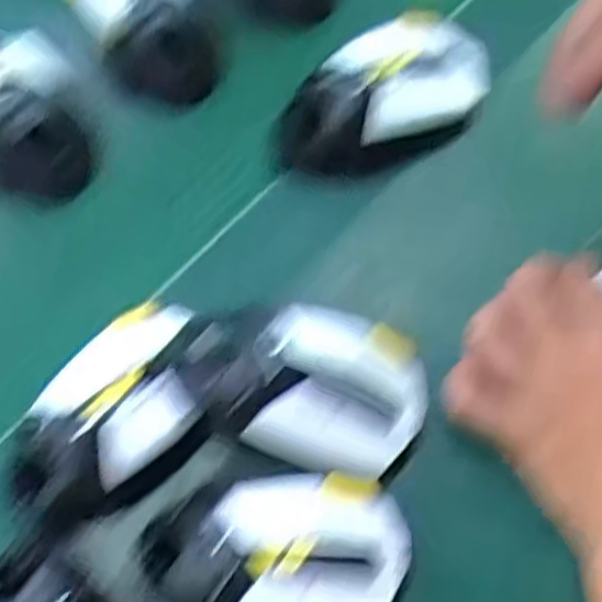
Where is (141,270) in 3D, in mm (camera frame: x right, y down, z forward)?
(-101, -19, 531)

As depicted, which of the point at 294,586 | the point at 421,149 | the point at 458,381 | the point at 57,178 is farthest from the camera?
the point at 57,178

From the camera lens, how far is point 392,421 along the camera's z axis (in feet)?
1.257

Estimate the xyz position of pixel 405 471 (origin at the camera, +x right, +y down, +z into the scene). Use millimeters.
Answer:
(51, 83, 393)

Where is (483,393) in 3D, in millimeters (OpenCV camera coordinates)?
(85, 43, 378)

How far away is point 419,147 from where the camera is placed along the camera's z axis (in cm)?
46.3

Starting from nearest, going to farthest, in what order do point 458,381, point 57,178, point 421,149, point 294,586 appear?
point 294,586 < point 458,381 < point 421,149 < point 57,178

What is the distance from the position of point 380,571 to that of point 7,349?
322 millimetres

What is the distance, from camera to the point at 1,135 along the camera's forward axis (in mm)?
494

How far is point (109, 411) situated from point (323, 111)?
0.200 metres

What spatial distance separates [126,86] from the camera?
524mm

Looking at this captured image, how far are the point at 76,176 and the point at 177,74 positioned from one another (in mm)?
87

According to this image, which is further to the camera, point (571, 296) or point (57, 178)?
point (57, 178)

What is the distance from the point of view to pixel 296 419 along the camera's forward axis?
1.206 ft

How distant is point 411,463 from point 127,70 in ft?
0.977

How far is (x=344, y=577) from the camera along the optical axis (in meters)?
0.351

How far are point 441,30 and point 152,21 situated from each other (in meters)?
0.169

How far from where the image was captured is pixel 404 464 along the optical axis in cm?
39.5

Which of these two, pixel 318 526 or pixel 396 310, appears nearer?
pixel 318 526

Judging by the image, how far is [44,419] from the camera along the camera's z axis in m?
0.380

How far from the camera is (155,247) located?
52.5 cm

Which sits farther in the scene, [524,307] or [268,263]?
[268,263]

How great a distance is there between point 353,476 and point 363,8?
27.27 inches
